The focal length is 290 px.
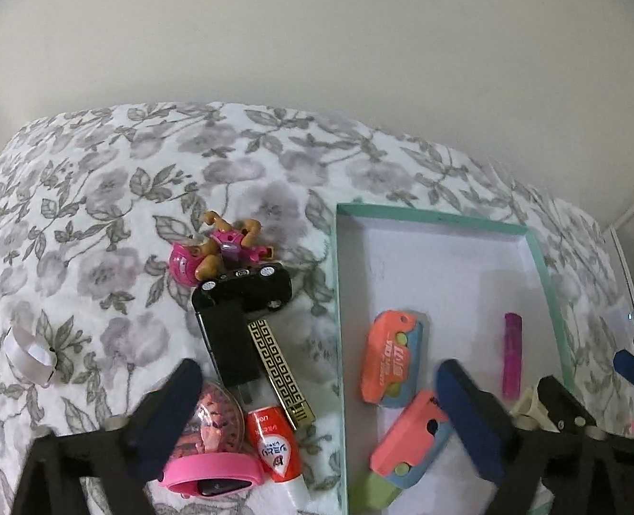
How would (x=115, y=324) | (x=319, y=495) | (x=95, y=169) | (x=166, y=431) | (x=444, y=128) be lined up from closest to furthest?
(x=166, y=431)
(x=319, y=495)
(x=115, y=324)
(x=95, y=169)
(x=444, y=128)

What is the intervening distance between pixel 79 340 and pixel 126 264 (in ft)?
0.272

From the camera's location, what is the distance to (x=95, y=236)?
237 millimetres

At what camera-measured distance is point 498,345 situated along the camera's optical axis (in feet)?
0.723

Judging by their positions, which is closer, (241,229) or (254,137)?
(241,229)

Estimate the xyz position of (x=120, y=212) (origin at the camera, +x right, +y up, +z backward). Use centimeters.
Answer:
(-20.4, 5.1, -25.5)

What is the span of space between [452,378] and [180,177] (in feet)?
1.003

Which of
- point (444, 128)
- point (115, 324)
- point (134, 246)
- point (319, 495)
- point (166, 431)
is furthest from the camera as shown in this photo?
point (444, 128)

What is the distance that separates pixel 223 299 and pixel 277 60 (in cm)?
32.5

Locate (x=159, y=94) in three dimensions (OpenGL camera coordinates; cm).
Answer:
(-25.4, 27.2, -37.5)

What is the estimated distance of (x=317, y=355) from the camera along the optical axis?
8.13 inches

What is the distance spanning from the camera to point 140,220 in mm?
252

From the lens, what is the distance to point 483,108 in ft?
1.049

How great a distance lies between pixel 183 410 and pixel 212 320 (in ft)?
0.272

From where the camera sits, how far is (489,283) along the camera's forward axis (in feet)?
0.832

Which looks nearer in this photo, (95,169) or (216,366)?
(216,366)

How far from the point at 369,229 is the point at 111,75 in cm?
51.0

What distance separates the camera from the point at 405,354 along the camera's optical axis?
0.189 metres

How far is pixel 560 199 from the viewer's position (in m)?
0.369

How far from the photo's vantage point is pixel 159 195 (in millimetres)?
270

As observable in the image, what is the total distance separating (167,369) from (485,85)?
471mm

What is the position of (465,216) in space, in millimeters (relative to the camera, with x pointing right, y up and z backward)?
(144, 42, -257)

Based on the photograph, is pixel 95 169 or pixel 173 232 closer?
pixel 173 232
